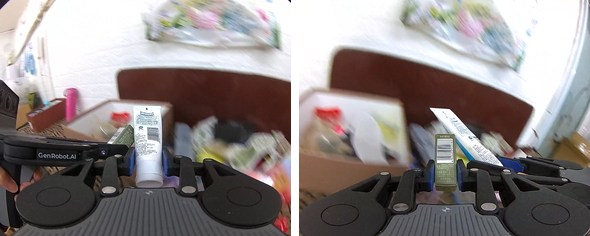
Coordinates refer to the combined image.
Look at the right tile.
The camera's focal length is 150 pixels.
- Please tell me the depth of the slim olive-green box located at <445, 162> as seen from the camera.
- 0.134 meters
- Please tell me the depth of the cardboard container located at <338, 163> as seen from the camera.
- 0.181 meters
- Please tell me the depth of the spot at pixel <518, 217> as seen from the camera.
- 0.046 meters
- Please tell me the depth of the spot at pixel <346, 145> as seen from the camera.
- 0.300 meters
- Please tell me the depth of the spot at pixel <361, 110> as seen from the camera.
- 0.408 meters
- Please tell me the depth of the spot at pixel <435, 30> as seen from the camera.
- 0.376 meters
